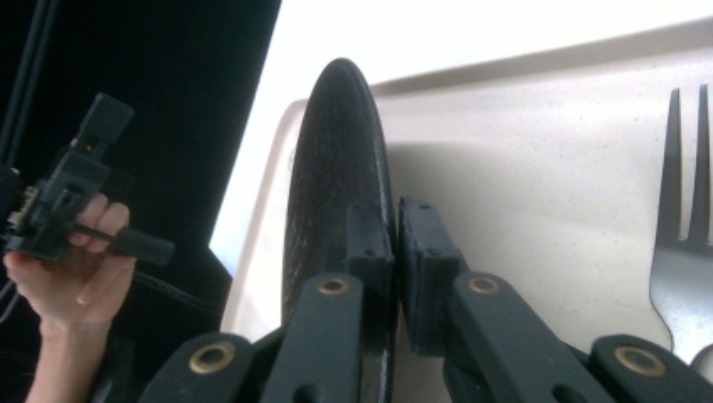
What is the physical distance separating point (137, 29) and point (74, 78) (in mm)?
220

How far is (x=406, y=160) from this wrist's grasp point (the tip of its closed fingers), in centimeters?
10.3

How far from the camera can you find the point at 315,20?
385 mm

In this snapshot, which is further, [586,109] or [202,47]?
[202,47]

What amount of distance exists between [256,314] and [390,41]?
257 mm

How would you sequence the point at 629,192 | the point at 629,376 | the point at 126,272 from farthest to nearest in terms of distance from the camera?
the point at 126,272
the point at 629,192
the point at 629,376

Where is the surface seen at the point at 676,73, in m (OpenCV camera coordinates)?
(0.099, -0.040, 0.112)

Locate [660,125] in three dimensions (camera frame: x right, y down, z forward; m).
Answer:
(0.095, -0.024, 0.113)

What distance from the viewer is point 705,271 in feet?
0.319

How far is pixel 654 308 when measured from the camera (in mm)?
104

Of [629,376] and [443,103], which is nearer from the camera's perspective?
[629,376]

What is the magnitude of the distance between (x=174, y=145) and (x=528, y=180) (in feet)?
3.923

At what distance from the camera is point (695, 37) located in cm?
10.7

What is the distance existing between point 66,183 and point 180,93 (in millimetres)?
1025

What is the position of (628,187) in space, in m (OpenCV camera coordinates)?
(0.087, -0.005, 0.116)

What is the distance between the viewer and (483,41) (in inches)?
7.35

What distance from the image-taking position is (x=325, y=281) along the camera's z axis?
72mm

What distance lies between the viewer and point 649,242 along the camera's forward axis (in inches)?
4.28

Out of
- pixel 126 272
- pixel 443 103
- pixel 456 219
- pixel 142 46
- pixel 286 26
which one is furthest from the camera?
pixel 142 46

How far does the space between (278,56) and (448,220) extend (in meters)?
0.371

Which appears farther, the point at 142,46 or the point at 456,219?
the point at 142,46

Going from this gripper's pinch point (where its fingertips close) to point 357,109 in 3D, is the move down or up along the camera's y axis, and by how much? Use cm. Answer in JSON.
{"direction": "up", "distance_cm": 3.8}

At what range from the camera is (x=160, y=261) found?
0.339 meters

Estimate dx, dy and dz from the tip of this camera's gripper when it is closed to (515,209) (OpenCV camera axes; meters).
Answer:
(0.056, -0.003, 0.035)

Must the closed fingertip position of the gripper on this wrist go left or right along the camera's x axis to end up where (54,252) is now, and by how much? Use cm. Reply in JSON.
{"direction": "left", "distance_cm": 20.4}

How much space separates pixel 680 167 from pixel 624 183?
0.014 meters

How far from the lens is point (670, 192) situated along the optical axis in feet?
0.350
